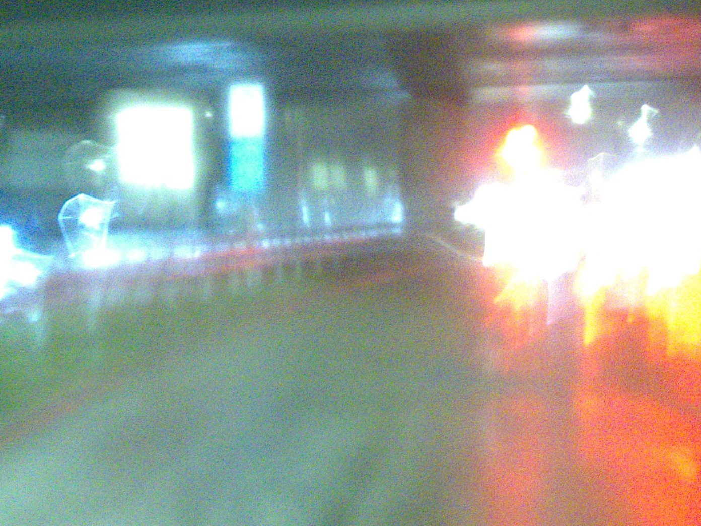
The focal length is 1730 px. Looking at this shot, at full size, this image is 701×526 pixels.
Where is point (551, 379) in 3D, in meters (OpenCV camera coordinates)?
(1.89, 1.09, 16.35)

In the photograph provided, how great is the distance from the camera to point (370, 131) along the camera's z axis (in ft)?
96.9

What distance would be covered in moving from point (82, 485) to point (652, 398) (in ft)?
22.4

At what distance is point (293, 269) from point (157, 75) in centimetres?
402

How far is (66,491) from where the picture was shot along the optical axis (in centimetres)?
967

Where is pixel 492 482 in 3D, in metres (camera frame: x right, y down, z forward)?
(0.86, 1.33, 10.59)

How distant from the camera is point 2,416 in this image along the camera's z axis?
39.1 feet

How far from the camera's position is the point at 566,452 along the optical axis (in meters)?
11.7

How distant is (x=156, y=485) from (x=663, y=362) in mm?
10039

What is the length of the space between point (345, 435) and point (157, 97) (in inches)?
697

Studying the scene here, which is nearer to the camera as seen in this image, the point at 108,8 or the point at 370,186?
the point at 370,186

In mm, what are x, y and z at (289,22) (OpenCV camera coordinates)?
(-1235, -4831, 34811)

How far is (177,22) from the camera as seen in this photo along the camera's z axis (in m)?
35.8

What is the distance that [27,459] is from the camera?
10.7 metres

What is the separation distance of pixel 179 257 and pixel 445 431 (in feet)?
56.4

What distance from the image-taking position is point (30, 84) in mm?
15720

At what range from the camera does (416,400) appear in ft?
47.6

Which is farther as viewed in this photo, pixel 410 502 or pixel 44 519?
pixel 410 502

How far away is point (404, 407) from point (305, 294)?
12.7 meters

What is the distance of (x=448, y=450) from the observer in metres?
11.7

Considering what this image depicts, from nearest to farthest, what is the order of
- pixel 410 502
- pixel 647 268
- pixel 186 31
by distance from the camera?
pixel 410 502, pixel 186 31, pixel 647 268

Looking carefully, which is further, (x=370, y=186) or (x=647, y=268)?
(x=647, y=268)

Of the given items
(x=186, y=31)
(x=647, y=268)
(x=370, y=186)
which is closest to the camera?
(x=370, y=186)
